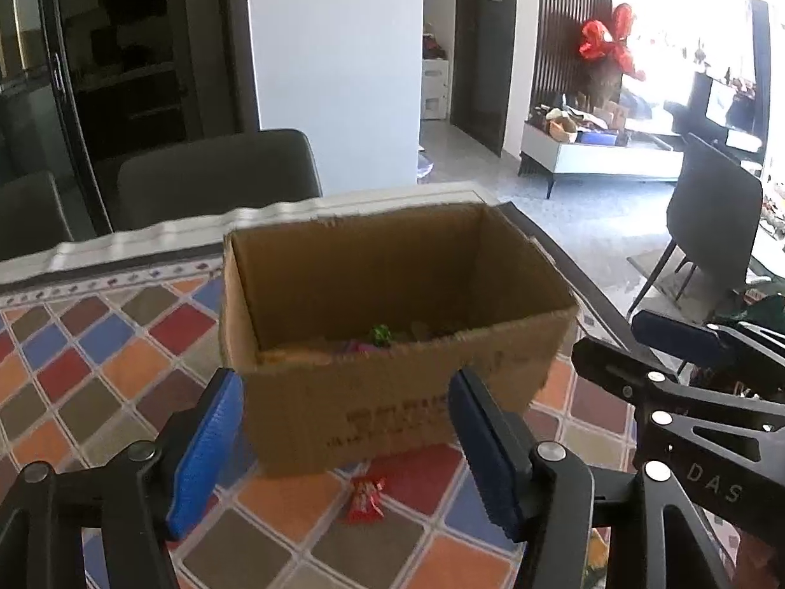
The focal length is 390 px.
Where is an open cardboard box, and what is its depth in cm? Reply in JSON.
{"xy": [395, 390], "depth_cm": 23.2}
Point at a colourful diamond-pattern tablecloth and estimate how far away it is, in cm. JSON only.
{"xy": [96, 370], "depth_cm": 37.8}
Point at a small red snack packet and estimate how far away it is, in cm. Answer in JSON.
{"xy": [366, 501], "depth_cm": 26.2}
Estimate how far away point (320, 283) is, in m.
0.352
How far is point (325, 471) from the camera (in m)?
0.297
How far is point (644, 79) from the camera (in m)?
1.736
